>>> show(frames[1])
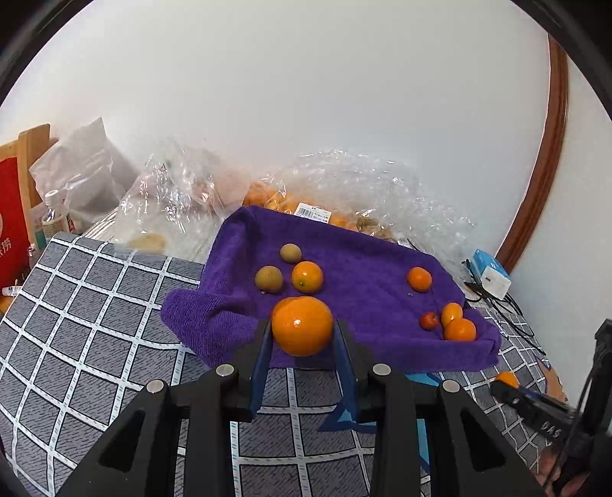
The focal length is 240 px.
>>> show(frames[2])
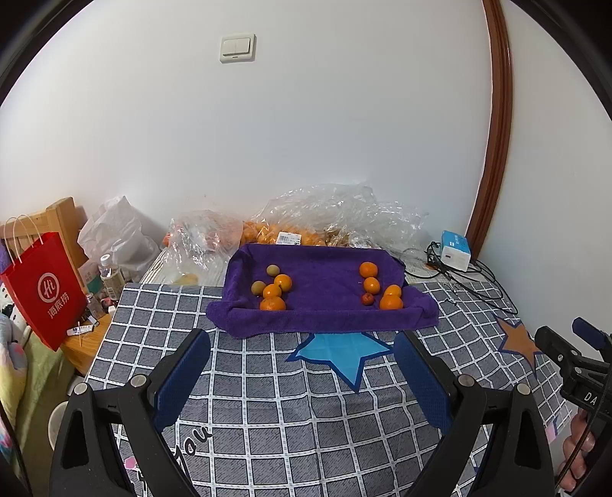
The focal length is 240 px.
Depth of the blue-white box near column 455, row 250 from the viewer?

Around 54.8 centimeters

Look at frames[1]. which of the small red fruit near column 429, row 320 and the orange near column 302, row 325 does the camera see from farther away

The small red fruit

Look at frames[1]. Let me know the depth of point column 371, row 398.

Around 6.6 centimeters

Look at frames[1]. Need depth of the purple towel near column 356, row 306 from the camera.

Around 25.6 centimeters

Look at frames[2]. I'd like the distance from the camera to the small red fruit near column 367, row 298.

Around 41.1 centimeters

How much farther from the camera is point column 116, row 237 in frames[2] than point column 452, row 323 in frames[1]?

23.5 centimeters

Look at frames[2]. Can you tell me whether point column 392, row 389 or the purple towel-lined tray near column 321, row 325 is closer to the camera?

Point column 392, row 389

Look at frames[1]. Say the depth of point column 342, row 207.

Around 41.7 centimeters

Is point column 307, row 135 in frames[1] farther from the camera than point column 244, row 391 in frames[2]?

Yes

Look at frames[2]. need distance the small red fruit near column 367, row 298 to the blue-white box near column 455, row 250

Around 34.7 centimeters

